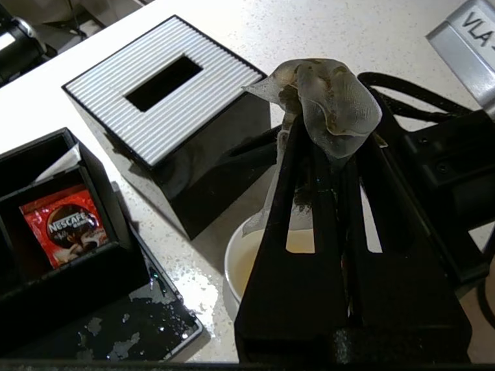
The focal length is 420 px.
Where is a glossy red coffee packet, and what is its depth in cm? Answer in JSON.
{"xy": [63, 218], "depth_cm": 39.2}
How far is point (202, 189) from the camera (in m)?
0.403
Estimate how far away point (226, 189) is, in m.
0.440
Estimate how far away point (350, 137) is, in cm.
11.0
